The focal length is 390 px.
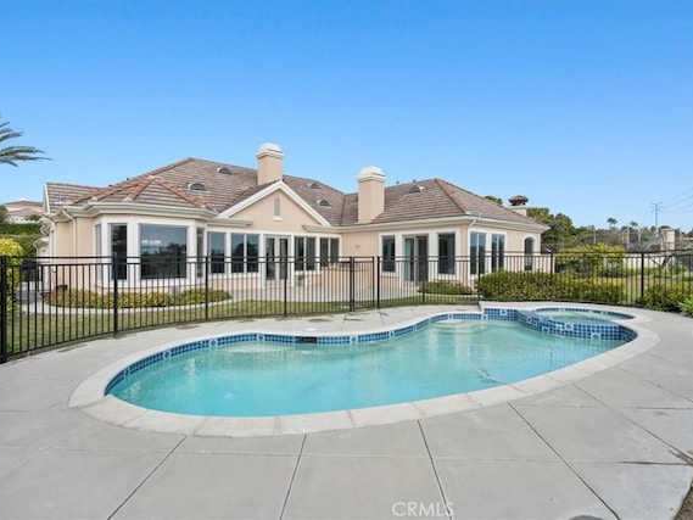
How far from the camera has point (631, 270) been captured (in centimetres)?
1987

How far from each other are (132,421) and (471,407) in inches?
129

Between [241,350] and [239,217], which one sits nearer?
[241,350]

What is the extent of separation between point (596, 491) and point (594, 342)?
7083 mm

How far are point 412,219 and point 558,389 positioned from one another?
1406 cm

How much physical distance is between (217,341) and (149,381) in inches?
78.7

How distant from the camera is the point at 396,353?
7.76m

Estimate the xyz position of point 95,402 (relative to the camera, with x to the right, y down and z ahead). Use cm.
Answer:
(-264, 150, 412)

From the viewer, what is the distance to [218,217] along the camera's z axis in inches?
643

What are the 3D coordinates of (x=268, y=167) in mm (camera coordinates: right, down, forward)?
(-3958, -4715, 19793)

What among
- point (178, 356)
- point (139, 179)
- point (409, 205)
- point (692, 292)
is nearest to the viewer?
point (178, 356)

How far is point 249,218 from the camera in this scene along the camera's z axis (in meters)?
17.5

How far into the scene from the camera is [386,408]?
3930 millimetres

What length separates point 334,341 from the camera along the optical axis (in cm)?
797

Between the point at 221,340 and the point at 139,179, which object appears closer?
the point at 221,340

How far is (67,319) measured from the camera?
1007cm

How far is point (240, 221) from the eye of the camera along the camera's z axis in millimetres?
17005

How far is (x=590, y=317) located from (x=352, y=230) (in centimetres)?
1235

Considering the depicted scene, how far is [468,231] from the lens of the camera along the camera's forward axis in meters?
16.4

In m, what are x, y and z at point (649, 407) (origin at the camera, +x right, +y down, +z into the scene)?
(3.08, 1.49, 3.91)

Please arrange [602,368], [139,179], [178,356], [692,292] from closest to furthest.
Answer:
[602,368] < [178,356] < [692,292] < [139,179]

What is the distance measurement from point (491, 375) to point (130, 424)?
207 inches

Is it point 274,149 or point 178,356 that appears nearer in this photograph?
point 178,356
